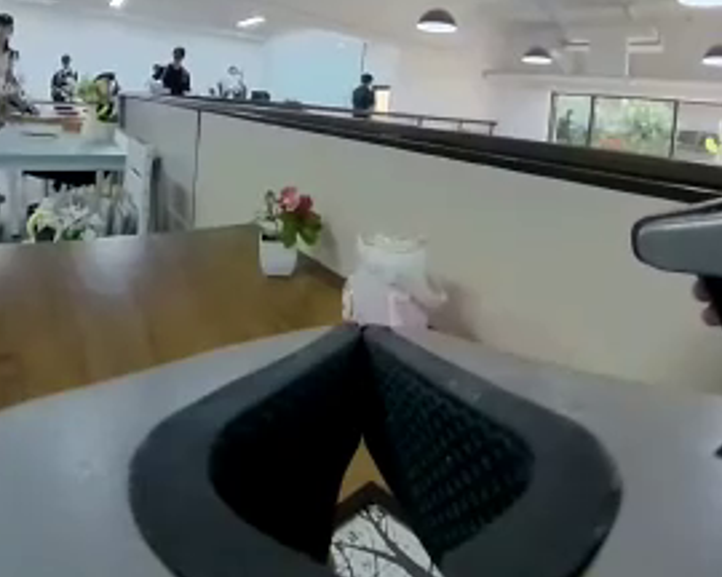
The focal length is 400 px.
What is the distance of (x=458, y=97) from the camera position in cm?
509.3

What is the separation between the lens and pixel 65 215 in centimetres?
121.6

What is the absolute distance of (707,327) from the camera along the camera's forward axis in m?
0.35

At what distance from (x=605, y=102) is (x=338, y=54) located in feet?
12.63

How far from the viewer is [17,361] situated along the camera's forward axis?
408 mm

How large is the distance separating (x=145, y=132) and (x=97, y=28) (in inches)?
135.54

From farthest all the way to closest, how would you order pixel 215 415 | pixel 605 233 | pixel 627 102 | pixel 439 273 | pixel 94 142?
pixel 627 102
pixel 94 142
pixel 439 273
pixel 605 233
pixel 215 415

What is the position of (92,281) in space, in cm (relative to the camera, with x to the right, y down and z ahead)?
(-43.6, 1.6, 60.9)

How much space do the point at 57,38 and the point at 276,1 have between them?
281.5 cm

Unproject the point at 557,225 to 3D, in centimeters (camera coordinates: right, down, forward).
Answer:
(22.6, -6.1, 44.0)

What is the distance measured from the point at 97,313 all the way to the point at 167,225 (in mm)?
1290

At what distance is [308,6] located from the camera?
164.13 inches

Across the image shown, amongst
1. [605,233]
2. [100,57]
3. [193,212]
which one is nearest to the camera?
[605,233]

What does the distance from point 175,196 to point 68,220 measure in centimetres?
45.9

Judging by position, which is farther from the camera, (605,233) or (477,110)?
(477,110)

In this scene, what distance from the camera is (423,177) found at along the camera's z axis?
57.0 cm

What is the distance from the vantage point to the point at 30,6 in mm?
3055

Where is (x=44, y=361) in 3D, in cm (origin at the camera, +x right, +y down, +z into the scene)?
(-36.1, 11.3, 42.3)

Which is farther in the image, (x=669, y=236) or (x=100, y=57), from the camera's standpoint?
(x=100, y=57)

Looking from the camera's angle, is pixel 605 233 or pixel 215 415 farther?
pixel 605 233

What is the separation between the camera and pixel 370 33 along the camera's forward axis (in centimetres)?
464.5

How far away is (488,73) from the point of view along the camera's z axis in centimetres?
501.2

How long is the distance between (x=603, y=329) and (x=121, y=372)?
0.54 meters
